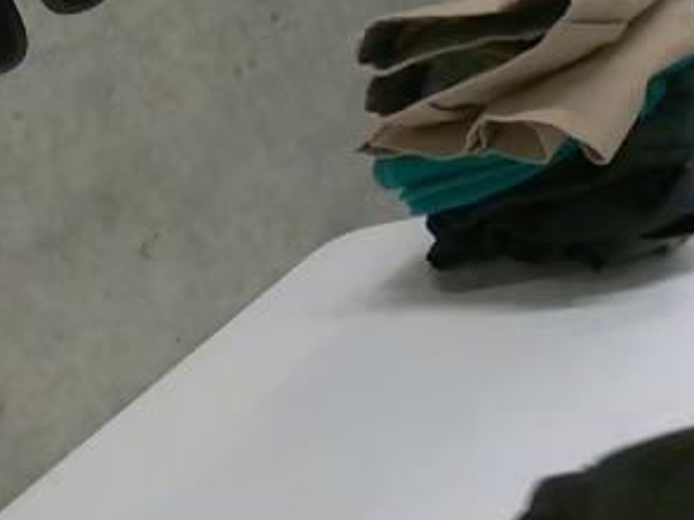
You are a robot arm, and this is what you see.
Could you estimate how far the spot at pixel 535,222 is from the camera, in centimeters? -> 62.0 centimeters
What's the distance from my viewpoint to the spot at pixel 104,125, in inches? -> 32.6 inches
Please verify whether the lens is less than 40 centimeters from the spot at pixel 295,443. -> No
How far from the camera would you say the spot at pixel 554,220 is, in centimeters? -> 60.7 centimeters
